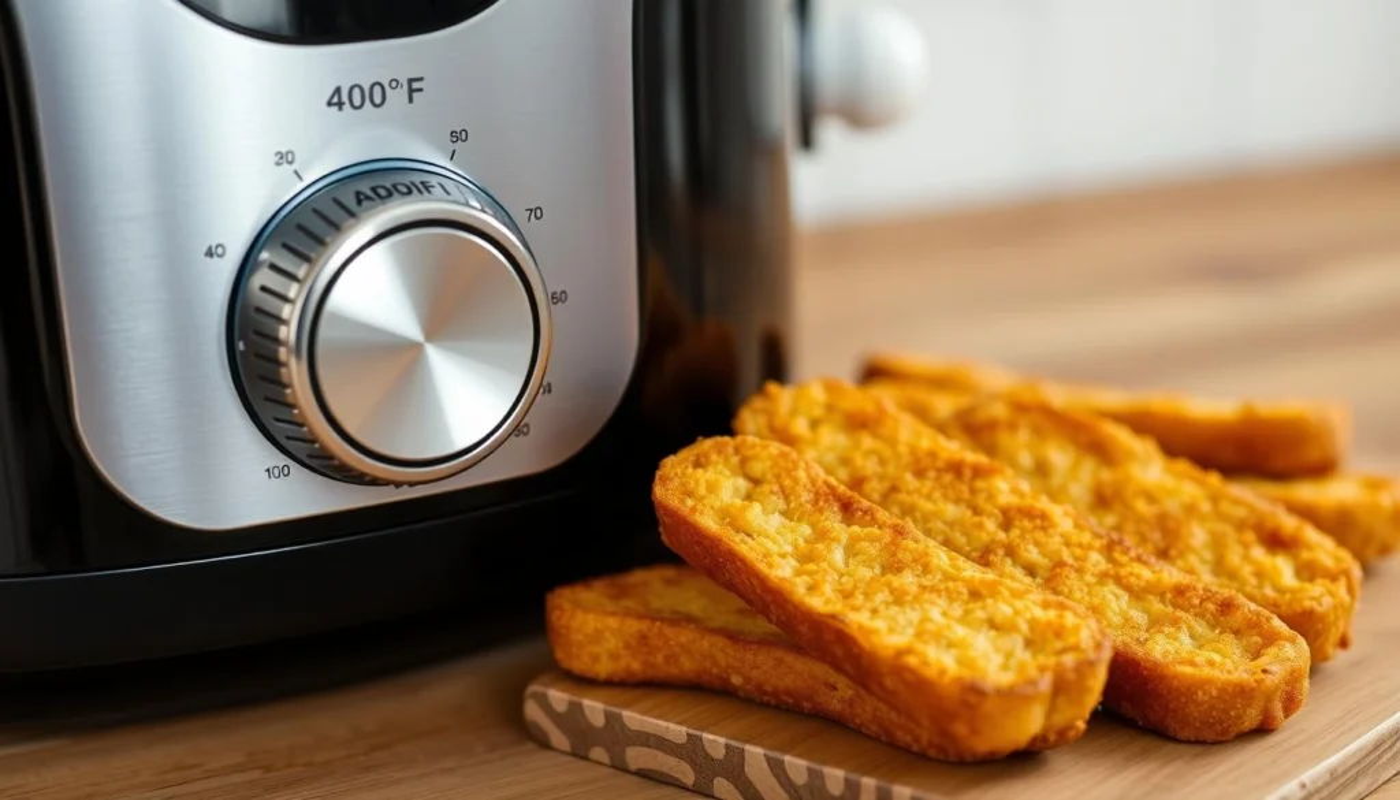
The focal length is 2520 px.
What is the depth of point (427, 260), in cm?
40.4
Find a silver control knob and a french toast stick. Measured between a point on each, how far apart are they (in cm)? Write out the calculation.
Silver control knob: at (391, 327), depth ≈ 40.3 cm
French toast stick: at (1057, 553), depth ≈ 42.7 cm
Gap across the image ≈ 11.6 cm
Depth gap = 42.7 - 40.3 = 2.4 cm
Straight-line distance = √(gap across the image² + depth gap²) = √(11.6² + 2.4²) = 11.8 cm
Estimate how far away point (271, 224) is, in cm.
40.3
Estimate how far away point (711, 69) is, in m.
0.46
